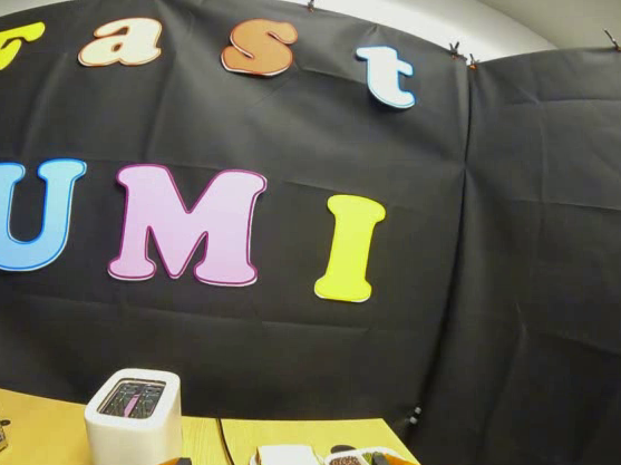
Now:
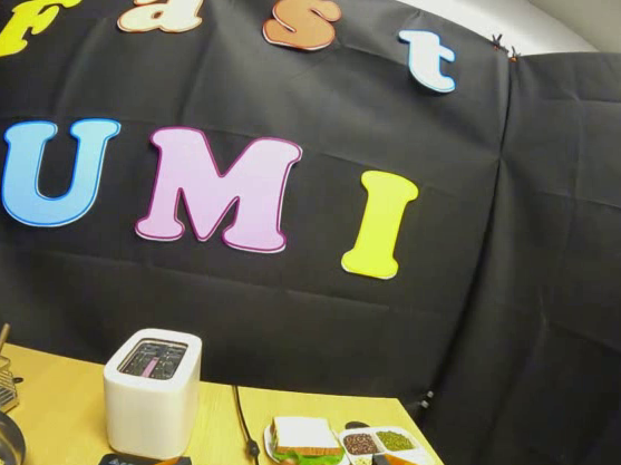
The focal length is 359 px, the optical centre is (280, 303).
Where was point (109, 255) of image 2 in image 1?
[84, 298]
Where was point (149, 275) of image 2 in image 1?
[125, 316]
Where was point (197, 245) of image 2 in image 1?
[170, 283]
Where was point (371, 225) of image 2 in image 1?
[341, 250]
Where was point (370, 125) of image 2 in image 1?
[333, 148]
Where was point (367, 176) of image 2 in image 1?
[333, 201]
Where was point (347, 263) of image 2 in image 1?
[320, 290]
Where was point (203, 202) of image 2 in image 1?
[172, 239]
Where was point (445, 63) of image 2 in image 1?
[404, 77]
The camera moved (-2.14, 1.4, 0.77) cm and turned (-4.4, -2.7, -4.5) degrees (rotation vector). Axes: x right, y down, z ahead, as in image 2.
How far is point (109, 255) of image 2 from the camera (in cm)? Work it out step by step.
Match in image 1: (84, 298)
Lens distortion: too large to triangulate
Depth by eye ≈ 82.6 cm
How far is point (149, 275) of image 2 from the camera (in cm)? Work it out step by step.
Match in image 1: (125, 316)
Lens distortion: too large to triangulate
Depth by eye ≈ 85.6 cm
